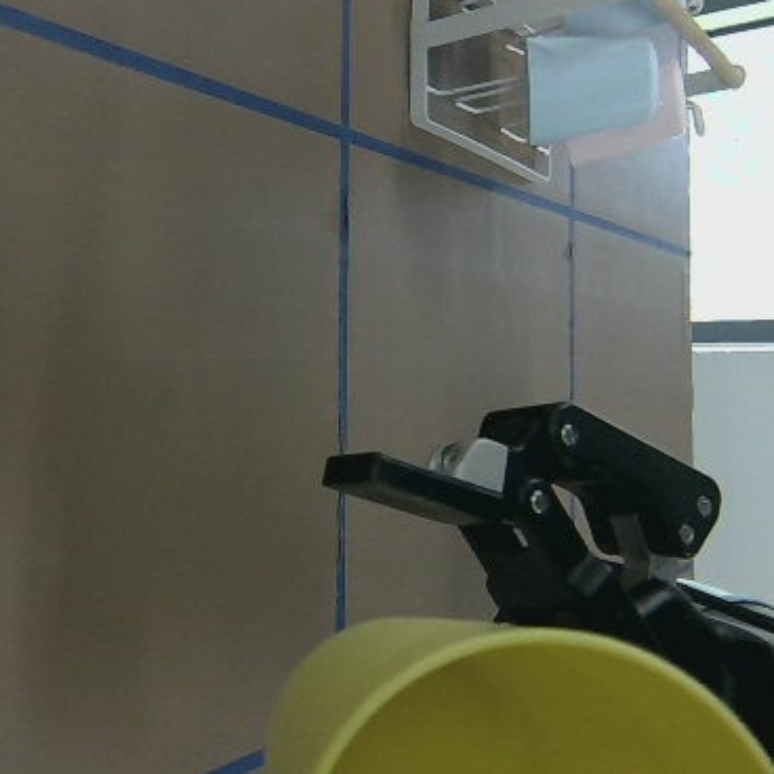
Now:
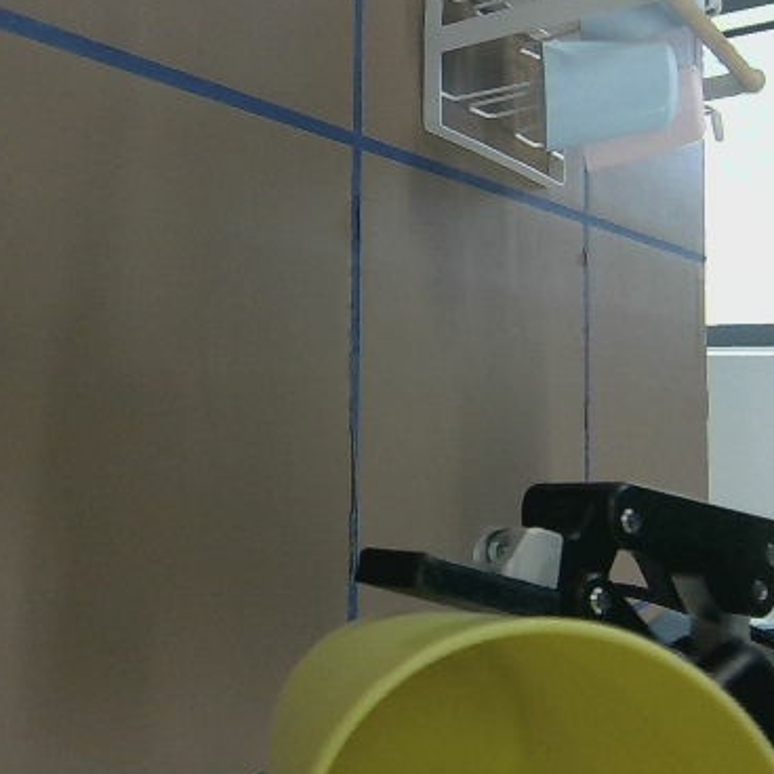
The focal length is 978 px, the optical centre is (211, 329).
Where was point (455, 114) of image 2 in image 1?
[441, 109]
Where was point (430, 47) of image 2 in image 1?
[416, 43]
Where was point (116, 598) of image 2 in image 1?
[109, 580]
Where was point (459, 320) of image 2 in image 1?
[446, 312]
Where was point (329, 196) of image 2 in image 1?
[317, 189]
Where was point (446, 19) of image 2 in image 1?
[433, 16]
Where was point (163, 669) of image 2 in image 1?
[154, 651]
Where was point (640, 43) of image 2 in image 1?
[622, 39]
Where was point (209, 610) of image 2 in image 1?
[200, 594]
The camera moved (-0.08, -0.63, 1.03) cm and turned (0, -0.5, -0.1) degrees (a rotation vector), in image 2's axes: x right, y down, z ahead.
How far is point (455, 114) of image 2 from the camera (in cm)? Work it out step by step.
Match in image 1: (441, 109)
Lens distortion: small
With the camera's turn undone = (441, 109) rotated by (0, 0.5, 0.1) degrees = (450, 109)
Parallax in x = 450 - 455 = -5 px, too small to triangulate
Depth by eye ≈ 75.9 cm
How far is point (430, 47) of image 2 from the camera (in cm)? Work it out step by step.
Match in image 1: (416, 43)
Lens distortion: small
With the camera's turn undone = (416, 43) rotated by (0, 0.5, 0.1) degrees = (425, 43)
Parallax in x = 425 - 430 = -5 px, too small to triangulate
Depth by eye ≈ 73.1 cm
